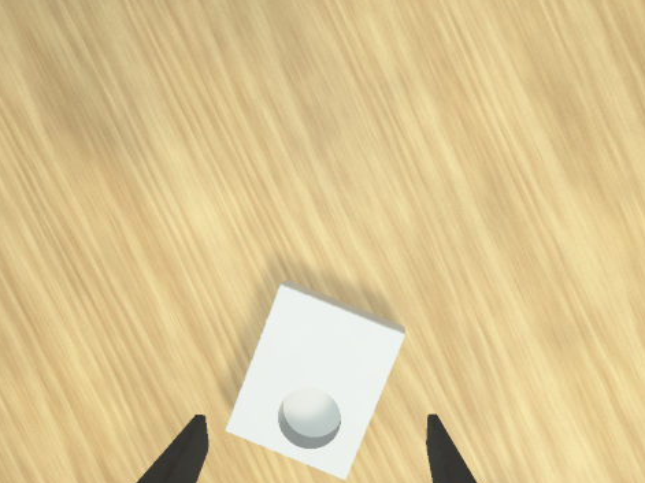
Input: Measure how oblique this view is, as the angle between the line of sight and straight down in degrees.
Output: 9°
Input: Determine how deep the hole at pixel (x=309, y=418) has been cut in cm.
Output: 1 cm
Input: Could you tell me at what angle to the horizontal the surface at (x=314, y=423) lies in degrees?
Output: 0°
